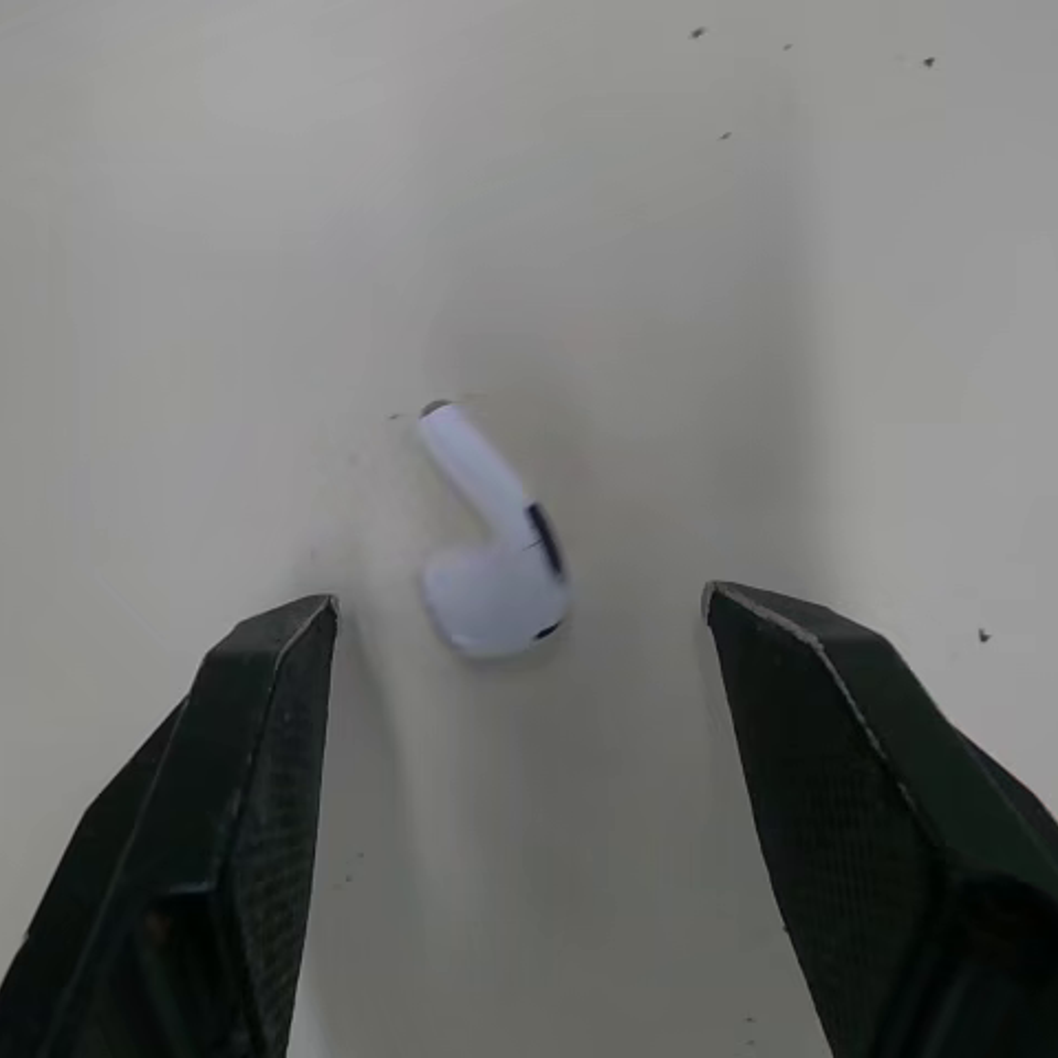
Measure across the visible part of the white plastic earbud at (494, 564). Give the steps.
Actual size ≈ 2.5 cm
Opposite edges: (492, 449), (497, 656)
Apparent size = √((497 − 492)² + (656 − 449)²) = 207 px
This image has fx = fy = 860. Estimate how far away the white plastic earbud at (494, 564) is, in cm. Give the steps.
Distance from the camera = focal length × actual size ÷ apparent size = 860 × 2.5 ÷ 207 = 10.4 cm
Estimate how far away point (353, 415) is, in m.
0.104
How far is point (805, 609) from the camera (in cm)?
9.0
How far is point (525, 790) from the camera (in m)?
0.106
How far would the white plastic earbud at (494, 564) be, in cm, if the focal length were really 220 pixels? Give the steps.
Distance from the camera = focal length × actual size ÷ apparent size = 220 × 2.5 ÷ 207 = 2.7 cm
